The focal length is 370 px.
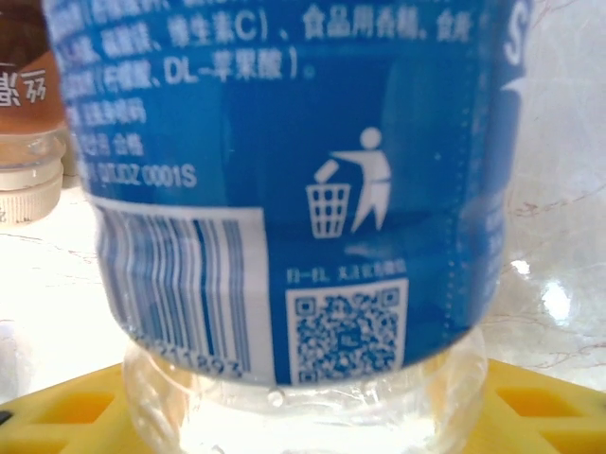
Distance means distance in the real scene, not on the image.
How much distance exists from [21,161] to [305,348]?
0.080m

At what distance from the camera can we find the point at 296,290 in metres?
0.050

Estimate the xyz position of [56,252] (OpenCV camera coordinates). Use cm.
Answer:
(-7.9, 0.8, 12.0)

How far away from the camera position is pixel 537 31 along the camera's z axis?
0.078 meters

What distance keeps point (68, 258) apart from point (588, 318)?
0.494ft

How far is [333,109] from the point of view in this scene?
4.5 cm

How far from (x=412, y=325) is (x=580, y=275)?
0.210ft

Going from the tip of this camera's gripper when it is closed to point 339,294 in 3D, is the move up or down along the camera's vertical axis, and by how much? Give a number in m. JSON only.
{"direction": "up", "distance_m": 0.026}

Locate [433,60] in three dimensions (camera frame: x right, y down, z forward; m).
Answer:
(0.017, -0.021, 0.046)

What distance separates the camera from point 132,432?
0.212 ft

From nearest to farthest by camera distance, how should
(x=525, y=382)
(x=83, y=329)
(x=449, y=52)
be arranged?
(x=449, y=52) → (x=525, y=382) → (x=83, y=329)

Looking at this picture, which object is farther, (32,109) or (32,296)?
(32,296)

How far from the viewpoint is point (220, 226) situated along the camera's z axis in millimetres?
49

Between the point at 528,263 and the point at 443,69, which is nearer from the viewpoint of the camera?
the point at 443,69

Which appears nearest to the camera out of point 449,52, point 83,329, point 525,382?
point 449,52

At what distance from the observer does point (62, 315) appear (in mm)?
127

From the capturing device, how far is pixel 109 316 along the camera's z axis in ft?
0.404

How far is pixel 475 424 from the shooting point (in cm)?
6.7

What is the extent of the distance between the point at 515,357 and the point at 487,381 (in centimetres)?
3.7

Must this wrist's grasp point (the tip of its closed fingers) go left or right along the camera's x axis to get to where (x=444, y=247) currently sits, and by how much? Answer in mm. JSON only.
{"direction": "right", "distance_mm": 20}

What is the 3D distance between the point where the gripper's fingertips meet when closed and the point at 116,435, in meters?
0.045

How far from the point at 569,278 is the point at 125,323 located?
10.0cm

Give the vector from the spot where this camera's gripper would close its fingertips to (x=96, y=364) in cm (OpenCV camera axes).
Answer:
(-7.3, 1.3, 3.8)

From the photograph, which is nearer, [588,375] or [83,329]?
[588,375]

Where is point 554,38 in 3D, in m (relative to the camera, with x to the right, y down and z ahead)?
(0.054, -0.040, 0.077)

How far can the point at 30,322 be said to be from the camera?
0.131 metres
